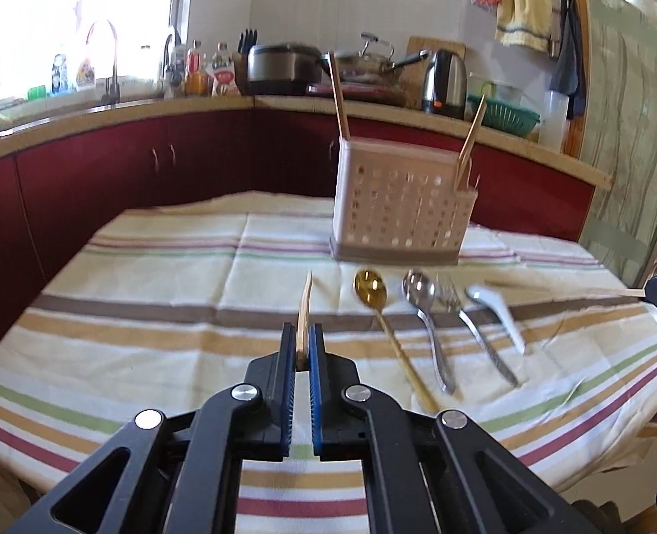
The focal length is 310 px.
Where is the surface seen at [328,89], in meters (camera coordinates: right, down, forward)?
(0.010, -0.601, 0.922)

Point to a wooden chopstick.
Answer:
(304,307)

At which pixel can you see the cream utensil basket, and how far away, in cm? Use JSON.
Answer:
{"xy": [403, 219], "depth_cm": 36.9}

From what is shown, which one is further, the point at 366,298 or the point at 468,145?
the point at 468,145

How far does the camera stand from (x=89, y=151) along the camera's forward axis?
0.506m

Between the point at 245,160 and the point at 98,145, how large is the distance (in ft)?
1.833

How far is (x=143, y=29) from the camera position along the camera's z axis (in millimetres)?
923

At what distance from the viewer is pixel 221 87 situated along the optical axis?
1049 millimetres

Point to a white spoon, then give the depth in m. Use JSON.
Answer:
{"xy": [488, 297], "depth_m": 0.329}

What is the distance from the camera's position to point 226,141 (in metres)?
0.902

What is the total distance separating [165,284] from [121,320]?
7.0 cm

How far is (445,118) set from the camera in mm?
690

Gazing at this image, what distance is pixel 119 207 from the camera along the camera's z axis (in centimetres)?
64.0

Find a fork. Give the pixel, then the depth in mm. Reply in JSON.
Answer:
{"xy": [450, 292], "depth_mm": 347}

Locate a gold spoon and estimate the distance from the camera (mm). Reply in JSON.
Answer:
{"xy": [370, 287], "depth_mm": 324}

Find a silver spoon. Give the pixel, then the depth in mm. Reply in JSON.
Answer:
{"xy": [420, 287], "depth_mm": 335}

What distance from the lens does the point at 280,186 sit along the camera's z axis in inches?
41.37

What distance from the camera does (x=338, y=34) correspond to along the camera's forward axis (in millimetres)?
1200

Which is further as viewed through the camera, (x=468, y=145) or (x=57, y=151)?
(x=57, y=151)

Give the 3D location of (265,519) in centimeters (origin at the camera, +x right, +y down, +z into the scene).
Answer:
(-3.3, 15.0, 13.3)

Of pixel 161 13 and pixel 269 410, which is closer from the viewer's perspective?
pixel 269 410

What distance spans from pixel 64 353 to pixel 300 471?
0.233 m

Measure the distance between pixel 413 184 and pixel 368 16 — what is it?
52.05 inches
